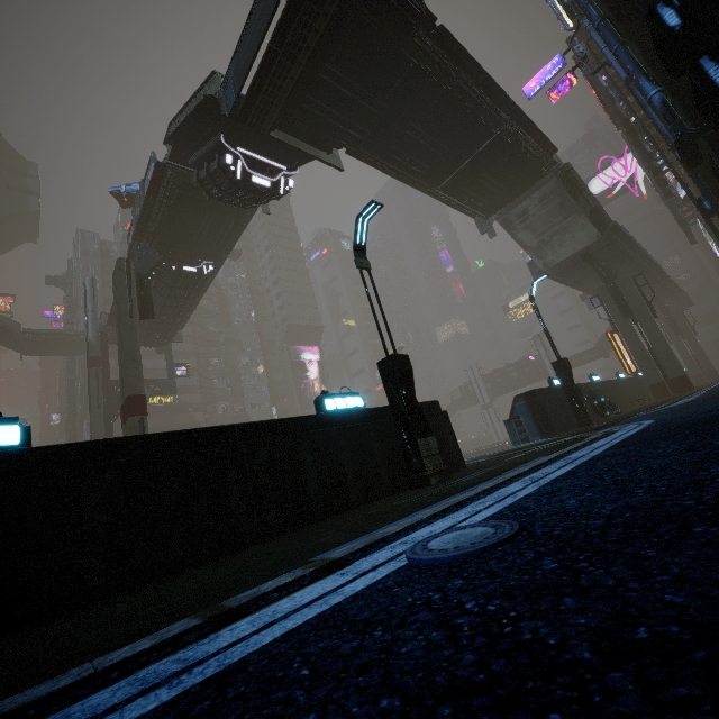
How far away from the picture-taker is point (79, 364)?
5291 cm

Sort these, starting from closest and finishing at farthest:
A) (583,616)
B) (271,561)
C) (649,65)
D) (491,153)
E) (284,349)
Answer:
1. (583,616)
2. (271,561)
3. (649,65)
4. (491,153)
5. (284,349)

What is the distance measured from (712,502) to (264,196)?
1879cm

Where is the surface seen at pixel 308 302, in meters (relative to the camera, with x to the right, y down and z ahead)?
(-11.27, -12.51, 79.25)

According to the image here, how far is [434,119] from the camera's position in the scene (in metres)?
15.8

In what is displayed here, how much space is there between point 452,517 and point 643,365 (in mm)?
29789

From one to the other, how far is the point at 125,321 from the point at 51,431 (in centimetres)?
7982

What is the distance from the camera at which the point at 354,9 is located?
11305 millimetres

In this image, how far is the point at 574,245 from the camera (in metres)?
25.5

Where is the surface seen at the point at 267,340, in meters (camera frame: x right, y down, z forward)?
(-19.36, -3.92, 76.00)

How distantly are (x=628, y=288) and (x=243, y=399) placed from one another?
189 feet

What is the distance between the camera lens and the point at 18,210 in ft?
189

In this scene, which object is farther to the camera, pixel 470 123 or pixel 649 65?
pixel 470 123

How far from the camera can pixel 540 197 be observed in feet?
76.6

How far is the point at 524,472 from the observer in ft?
16.7

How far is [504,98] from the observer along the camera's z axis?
1666 centimetres

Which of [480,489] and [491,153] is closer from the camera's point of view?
[480,489]

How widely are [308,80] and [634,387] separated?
27.1 meters

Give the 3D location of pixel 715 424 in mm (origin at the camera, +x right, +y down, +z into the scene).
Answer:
(4385, 797, 4434)

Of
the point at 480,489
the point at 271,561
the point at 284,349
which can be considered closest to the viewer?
the point at 271,561

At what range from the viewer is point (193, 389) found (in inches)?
2275

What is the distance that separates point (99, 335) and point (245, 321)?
39717mm

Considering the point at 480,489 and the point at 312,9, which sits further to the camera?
the point at 312,9
